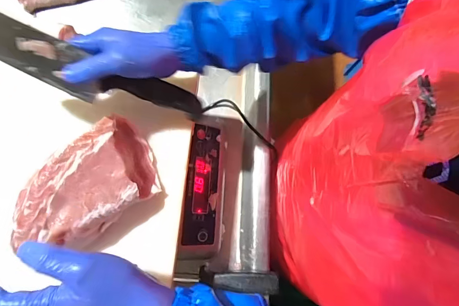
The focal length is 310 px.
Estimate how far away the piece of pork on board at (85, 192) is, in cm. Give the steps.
Edge pixels: (12, 248), (146, 142)
Physical span ≈ 20.0 cm
Apparent span = √((146 - 12)² + (248 - 142)²) = 171 px
Distance from the camera = focal length × physical span / apparent span = 310 × 20.0 / 171 = 36.3 cm
